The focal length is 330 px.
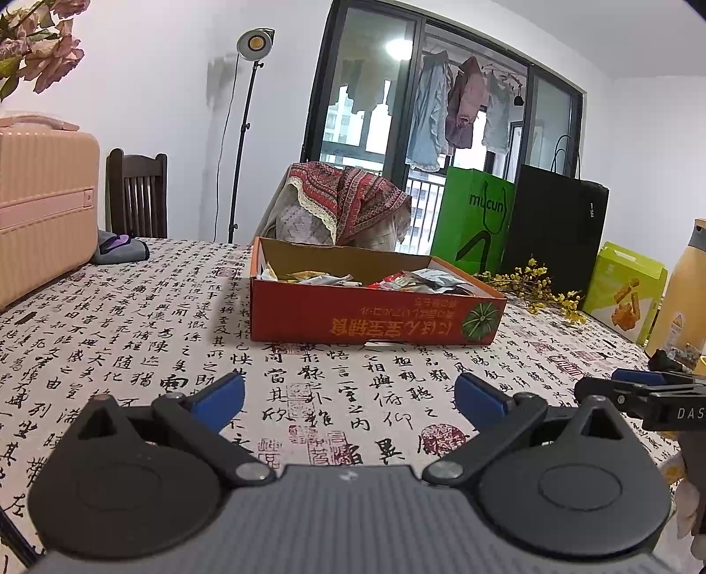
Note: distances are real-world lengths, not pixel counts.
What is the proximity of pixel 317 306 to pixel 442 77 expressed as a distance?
2903 millimetres

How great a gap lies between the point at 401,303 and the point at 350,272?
8.99 inches

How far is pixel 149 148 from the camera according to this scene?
0.950 meters

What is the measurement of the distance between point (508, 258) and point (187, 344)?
0.742 m

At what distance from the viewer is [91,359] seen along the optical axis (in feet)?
0.792

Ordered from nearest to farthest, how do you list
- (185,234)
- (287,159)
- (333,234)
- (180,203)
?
(333,234) < (180,203) < (185,234) < (287,159)

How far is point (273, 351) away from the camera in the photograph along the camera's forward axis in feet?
1.100

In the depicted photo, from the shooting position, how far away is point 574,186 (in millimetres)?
650

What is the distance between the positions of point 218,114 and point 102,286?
5.314 ft

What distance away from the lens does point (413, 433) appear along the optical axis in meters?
0.245

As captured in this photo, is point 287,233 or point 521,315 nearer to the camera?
point 521,315

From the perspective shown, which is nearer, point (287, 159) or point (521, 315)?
point (521, 315)

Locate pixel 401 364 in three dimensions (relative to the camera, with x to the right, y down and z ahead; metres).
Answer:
(0.056, 0.076, 0.350)

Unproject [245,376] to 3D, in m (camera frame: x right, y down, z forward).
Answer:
(-0.095, 0.074, 0.282)

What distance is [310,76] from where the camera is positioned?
1702 mm

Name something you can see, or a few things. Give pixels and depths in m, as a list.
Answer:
- shallow red cardboard box (375, 318): 0.369 m

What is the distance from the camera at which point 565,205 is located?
0.670 m

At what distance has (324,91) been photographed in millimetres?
1833
